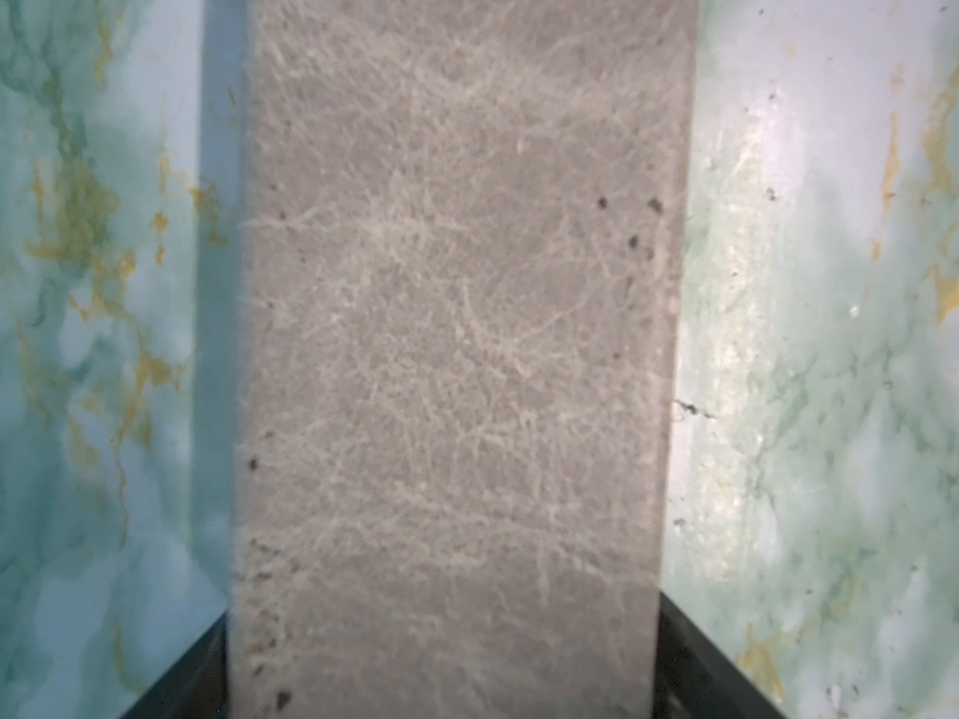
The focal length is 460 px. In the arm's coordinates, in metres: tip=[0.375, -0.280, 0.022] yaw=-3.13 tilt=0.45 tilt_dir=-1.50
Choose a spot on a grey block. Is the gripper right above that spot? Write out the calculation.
Grey block: pixel (471, 118)
Spot straight below the gripper: (447, 588)
Error right in the picture ≈ 0.004 m
Error up in the picture ≈ 0.080 m
Picture right, in the arm's axes = (cos(yaw), sin(yaw)) = (cos(-3.13), sin(-3.13)) = (-1.000, -0.012)
Picture up, in the arm's axes = (-sin(yaw), cos(yaw)) = (0.012, -1.000)
Move = error right * picture right + error up * picture up = 0.004 * (-1.000, -0.012) + 0.080 * (0.012, -1.000) = (-0.003, -0.080) m
Target = tip + move = (0.375, -0.280) + (-0.003, -0.080) = (0.372, -0.360) m
Length of the move = sqrt((-0.003)^2 + (-0.080)^2) = 0.080 m
Lined up (within 0.02 m)? 0.080 >= 0.02, so no
